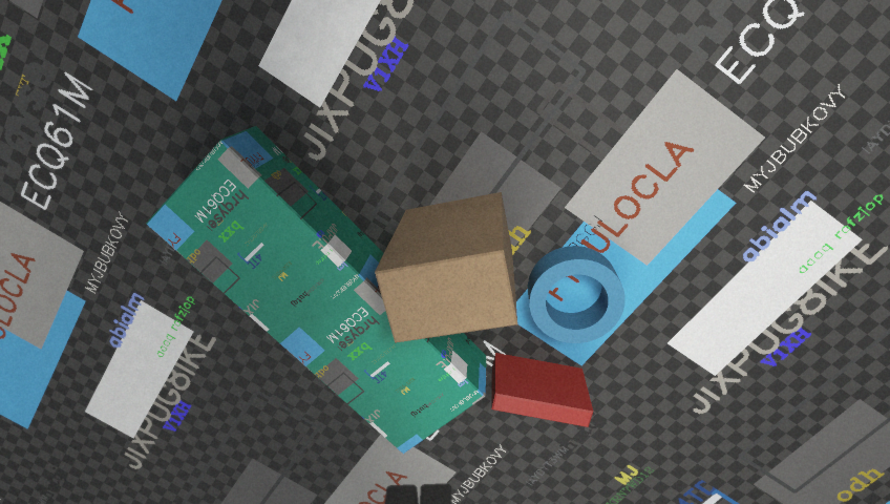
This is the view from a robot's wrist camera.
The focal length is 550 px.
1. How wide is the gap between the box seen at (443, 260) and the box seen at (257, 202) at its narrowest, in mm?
10
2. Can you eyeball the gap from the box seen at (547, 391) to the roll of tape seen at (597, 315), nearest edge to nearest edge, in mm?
25
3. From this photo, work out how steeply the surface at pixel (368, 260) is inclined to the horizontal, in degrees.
90
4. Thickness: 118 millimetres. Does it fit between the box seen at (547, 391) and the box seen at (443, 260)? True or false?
False
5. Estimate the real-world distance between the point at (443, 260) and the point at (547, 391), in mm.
121
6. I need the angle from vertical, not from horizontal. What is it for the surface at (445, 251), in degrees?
0
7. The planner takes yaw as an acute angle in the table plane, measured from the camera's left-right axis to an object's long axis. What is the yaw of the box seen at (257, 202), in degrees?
47
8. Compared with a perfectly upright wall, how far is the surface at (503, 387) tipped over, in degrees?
0
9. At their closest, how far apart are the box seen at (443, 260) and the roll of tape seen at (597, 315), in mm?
16
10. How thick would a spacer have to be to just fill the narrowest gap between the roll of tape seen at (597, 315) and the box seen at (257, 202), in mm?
41
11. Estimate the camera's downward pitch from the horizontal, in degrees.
68
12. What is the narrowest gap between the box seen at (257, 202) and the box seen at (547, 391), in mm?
5
